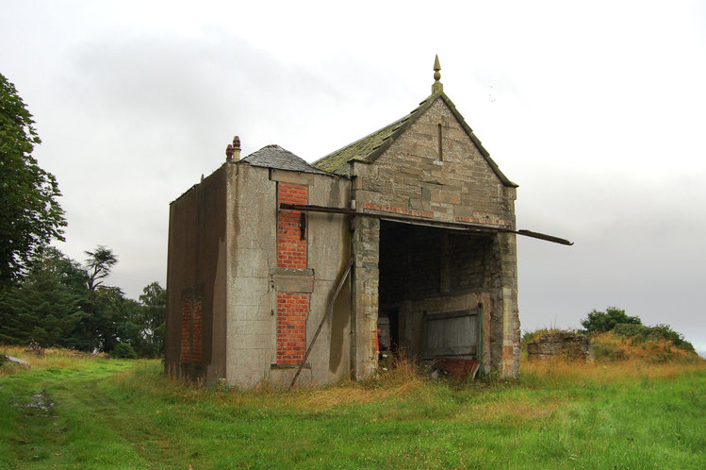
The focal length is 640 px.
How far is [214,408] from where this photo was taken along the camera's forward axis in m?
12.1

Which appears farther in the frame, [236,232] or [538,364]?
[538,364]

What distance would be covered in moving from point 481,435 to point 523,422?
4.06 ft

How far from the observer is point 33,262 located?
43.0 feet

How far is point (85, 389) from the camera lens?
57.8 ft

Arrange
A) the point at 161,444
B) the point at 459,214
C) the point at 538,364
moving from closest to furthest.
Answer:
the point at 161,444, the point at 459,214, the point at 538,364

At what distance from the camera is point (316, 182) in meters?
15.6

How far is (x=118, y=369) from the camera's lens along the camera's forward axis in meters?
25.3

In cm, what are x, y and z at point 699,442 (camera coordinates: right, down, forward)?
(510, 304, 933)

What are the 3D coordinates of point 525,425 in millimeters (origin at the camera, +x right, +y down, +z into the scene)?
(2671, 2940, 9828)

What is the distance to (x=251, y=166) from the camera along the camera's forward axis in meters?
14.9

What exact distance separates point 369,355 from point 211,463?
7253 millimetres

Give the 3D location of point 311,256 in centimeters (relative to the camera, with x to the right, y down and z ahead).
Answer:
(-99, 51, 1524)

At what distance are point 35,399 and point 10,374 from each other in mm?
6176

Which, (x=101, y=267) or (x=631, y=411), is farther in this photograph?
(x=101, y=267)

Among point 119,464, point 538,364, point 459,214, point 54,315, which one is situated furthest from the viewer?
point 54,315

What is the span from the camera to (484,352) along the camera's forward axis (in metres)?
17.7

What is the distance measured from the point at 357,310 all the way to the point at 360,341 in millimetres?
745

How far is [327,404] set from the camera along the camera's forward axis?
41.7 feet

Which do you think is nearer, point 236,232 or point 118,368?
point 236,232

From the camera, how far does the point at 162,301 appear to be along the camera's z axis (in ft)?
175

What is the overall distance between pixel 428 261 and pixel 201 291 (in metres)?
7.48

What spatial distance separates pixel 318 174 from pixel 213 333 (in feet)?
14.9
